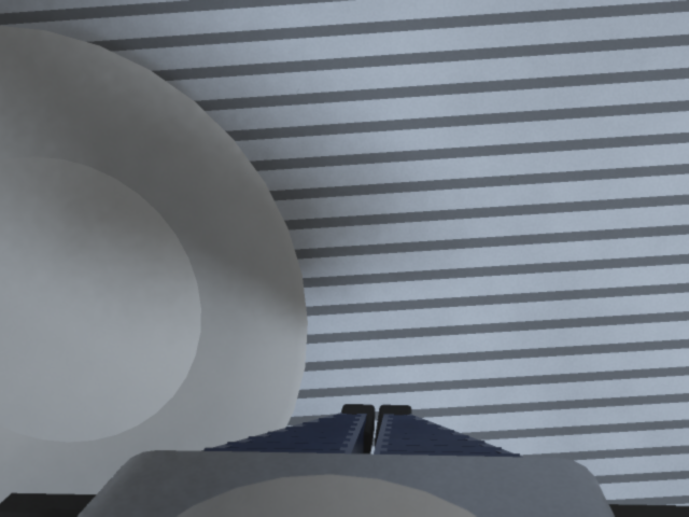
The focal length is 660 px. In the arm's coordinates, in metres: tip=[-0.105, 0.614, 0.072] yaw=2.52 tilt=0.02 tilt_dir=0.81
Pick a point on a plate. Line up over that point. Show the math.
Plate: at (112, 273)
Spot straight below the gripper: (388, 341)
Error right in the picture ≈ -0.092 m
Error up in the picture ≈ 0.023 m
Picture right, in the arm's axes = (cos(yaw), sin(yaw)) = (cos(2.52), sin(2.52)) = (-0.813, 0.582)
Picture up, in the arm's axes = (-sin(yaw), cos(yaw)) = (-0.582, -0.813)
Move = error right × picture right + error up × picture up = -0.092 × (-0.813, 0.582) + 0.023 × (-0.582, -0.813) = (0.061, -0.072) m
Goal = tip + move = (-0.105, 0.614) + (0.061, -0.072) = (-0.044, 0.542) m
Distance to move = √(0.061² + (-0.072)²) = 0.094 m
Lined up to begin with (within 0.02 m)? 0.094 ≥ 0.02, so no
